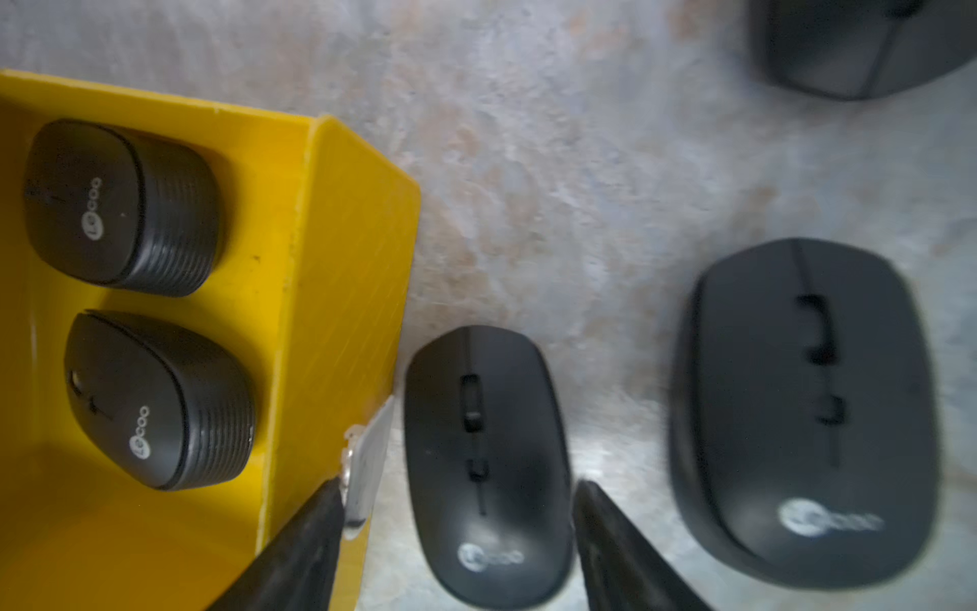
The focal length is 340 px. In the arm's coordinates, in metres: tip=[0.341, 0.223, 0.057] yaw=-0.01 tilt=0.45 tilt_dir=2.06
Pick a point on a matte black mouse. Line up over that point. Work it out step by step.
Matte black mouse: at (846, 49)
Spot straight below the gripper: (489, 460)
Offset right in the picture ≈ 0.095 m
Offset up in the picture ≈ 0.115 m
Picture right, in the arm's axes = (cos(yaw), sin(yaw)) = (cos(-0.01), sin(-0.01)) = (1.000, -0.010)
Picture up, in the arm's axes = (-sin(yaw), cos(yaw)) = (0.010, 1.000)
Move = offset right × picture right + offset up × picture up = 0.095 × (1.000, -0.010) + 0.115 × (0.010, 1.000) = (0.096, 0.114) m
Target = tip + move = (0.341, 0.223) + (0.096, 0.114) = (0.437, 0.337) m
Distance to move = √(0.096² + 0.114²) = 0.149 m
Lined up before moving (within 0.02 m)? 0.149 ≥ 0.02, so no
